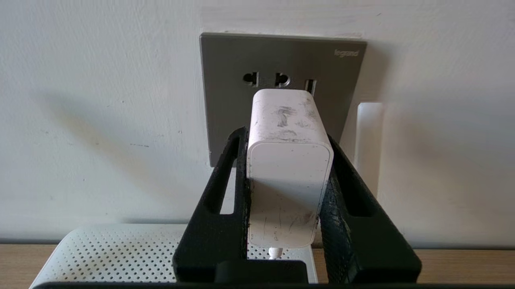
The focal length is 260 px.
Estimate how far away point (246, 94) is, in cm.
15.7
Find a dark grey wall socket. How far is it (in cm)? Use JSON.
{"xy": [251, 62], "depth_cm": 14.6}
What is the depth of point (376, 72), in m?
0.159
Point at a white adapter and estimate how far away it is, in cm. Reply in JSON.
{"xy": [290, 149], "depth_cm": 9.2}
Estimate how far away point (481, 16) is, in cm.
14.3
